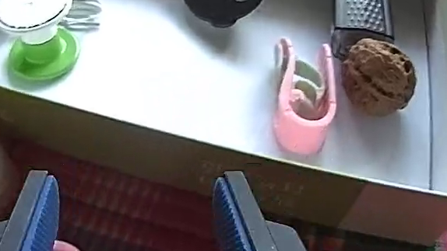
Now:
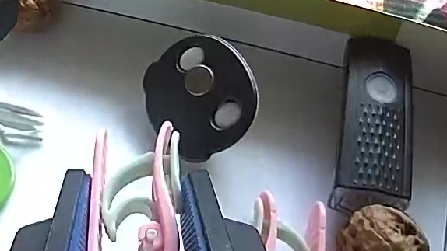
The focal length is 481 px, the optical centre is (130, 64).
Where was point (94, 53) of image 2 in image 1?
out of view
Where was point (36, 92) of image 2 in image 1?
out of view
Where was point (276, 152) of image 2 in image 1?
[286, 25]
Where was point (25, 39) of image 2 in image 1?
out of view
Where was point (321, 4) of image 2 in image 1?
out of view
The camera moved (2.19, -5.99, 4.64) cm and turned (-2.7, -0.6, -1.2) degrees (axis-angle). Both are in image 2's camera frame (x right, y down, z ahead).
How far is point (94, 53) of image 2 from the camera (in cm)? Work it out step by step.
Match in image 1: out of view, so can't triangulate
Estimated depth ≈ 20.9 cm
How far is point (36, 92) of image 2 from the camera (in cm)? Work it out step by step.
Match in image 1: out of view, so can't triangulate
Estimated depth ≈ 19.8 cm
